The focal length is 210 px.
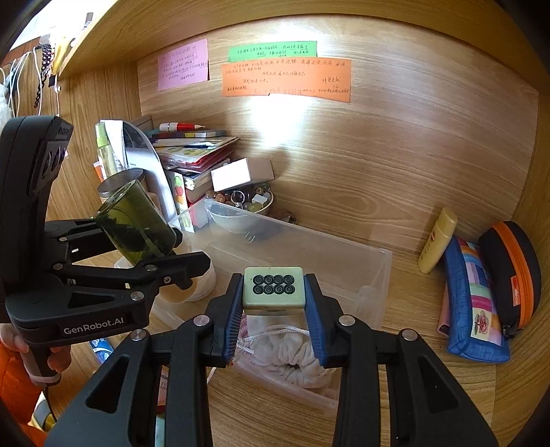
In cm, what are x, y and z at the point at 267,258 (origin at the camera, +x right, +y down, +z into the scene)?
(-0.5, 4.1, 29.4)

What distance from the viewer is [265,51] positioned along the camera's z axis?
0.764 ft

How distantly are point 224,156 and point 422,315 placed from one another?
37.9 cm

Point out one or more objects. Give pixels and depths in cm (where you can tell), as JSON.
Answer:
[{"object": "pale green mahjong tile", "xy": [273, 286], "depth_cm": 11.3}, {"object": "yellow tube", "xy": [437, 241], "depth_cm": 23.0}, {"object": "black-orange case", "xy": [512, 268]}, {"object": "blue pouch", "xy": [474, 303]}, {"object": "white drawstring pouch", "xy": [292, 354], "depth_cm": 11.4}]

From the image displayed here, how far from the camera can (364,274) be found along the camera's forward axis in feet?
0.739

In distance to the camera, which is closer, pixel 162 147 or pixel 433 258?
pixel 433 258

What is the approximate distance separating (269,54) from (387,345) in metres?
0.348

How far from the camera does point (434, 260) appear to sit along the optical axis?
240 millimetres

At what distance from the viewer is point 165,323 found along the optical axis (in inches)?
8.30

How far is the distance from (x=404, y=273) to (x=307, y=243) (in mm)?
169

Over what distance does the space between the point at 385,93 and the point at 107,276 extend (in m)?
0.332

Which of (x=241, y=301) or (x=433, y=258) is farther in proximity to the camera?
(x=433, y=258)

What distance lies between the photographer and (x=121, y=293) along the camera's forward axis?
0.267 ft

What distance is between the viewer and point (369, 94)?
0.217 m

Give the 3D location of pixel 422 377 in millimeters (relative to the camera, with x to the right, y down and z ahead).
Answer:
(53, 52, 46)

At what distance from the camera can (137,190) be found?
0.121 metres

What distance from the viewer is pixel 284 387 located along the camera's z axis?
10.5 centimetres

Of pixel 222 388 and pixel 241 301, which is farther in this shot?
pixel 222 388
